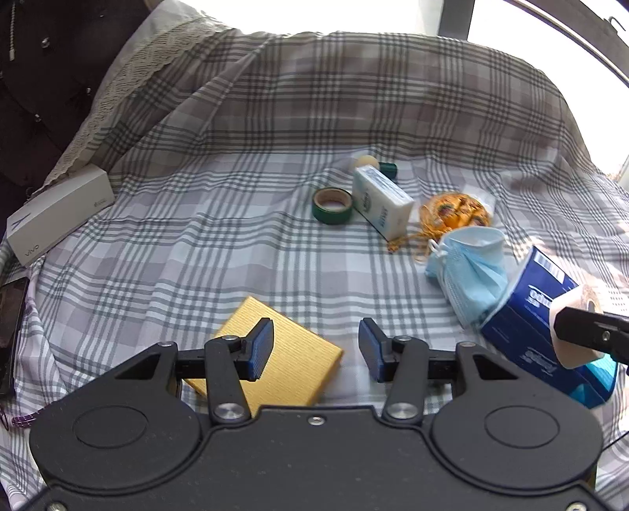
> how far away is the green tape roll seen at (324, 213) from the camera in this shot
Around 32 cm
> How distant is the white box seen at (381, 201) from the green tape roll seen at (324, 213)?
Around 6 cm
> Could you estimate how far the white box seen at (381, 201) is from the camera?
Around 29 cm
